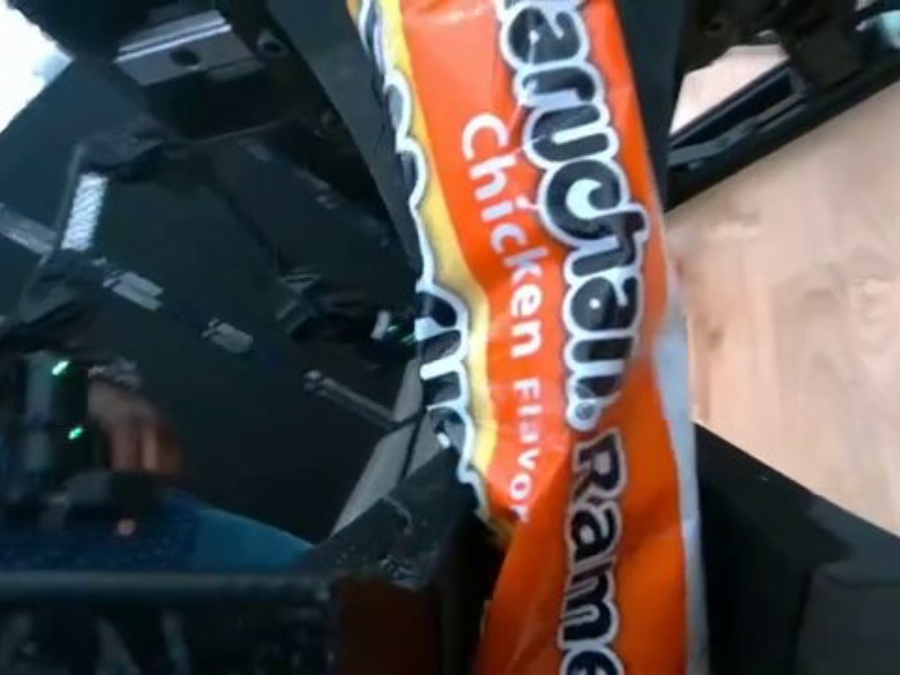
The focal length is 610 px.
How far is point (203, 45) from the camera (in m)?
0.136
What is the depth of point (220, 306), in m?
2.323
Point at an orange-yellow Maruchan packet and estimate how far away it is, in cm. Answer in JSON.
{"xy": [552, 338], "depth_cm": 7.0}
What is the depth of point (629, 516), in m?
0.072
